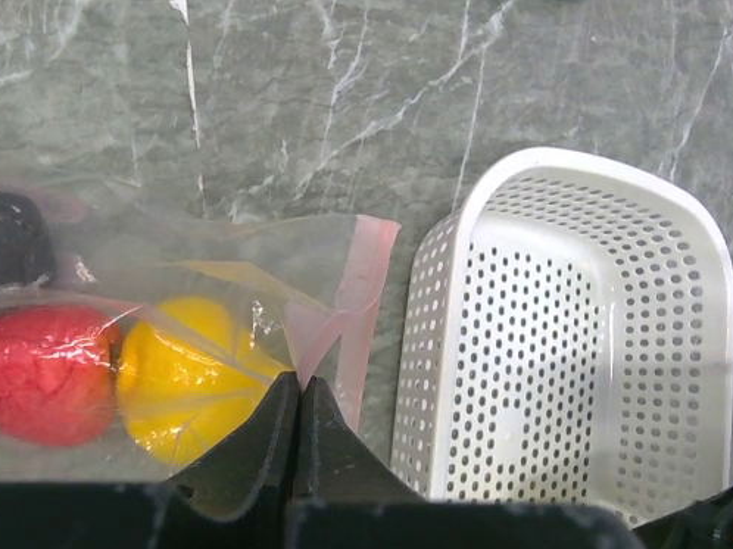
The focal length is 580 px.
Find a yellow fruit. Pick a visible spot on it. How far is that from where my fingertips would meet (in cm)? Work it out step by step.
Where the fingertips would meet: at (306, 388), depth: about 14.9 cm
Yellow fruit: at (186, 398), depth: about 25.1 cm
Forward = object depth - fingertip depth = 25.1 - 14.9 = 10.2 cm
Right of the fingertips: about -5.6 cm
Down from the fingertips: about 1.6 cm
Total distance = sqrt(forward^2 + right^2 + down^2) = sqrt(10.2^2 + (-5.6)^2 + 1.6^2) = 11.7 cm
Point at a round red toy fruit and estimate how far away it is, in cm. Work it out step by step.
Position in the image: (39, 364)
Edges: (33, 442), (46, 306)
Apparent span = sqrt((46 - 33)^2 + (442 - 306)^2) = 137 px
True span: about 6.0 cm
Distance from the camera = focal length * true span / apparent span = 580 * 6.0 / 137 = 25.4 cm
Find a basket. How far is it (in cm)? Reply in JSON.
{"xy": [568, 359], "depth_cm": 44.1}
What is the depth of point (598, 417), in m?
0.454
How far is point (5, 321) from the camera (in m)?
0.248
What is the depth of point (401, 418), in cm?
36.0
